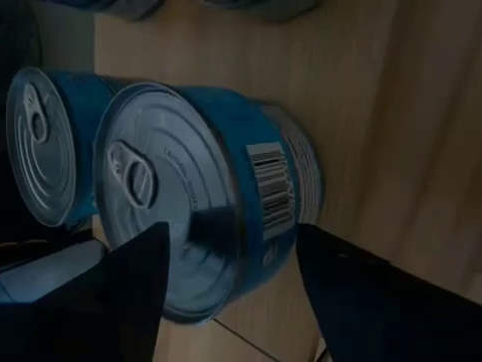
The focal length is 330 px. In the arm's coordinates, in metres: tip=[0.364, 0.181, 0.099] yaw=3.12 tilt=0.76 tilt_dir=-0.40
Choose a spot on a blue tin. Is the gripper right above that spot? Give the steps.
Blue tin: at (198, 196)
Spot straight below the gripper: (239, 240)
Gap right in the picture ≈ -0.008 m
Gap up in the picture ≈ 0.015 m
Picture right, in the arm's axes = (cos(yaw), sin(yaw)) = (cos(3.12), sin(3.12)) = (-1.000, 0.022)
Picture up, in the arm's axes = (-sin(yaw), cos(yaw)) = (-0.022, -1.000)
Move = gap right × picture right + gap up × picture up = -0.008 × (-1.000, 0.022) + 0.015 × (-0.022, -1.000) = (0.008, -0.015) m
New position = tip + move = (0.364, 0.181) + (0.008, -0.015) = (0.372, 0.166) m
Length of the move = √(0.008² + (-0.015)²) = 0.017 m
Lined up (within 0.02 m)? 0.017 < 0.02, so yes
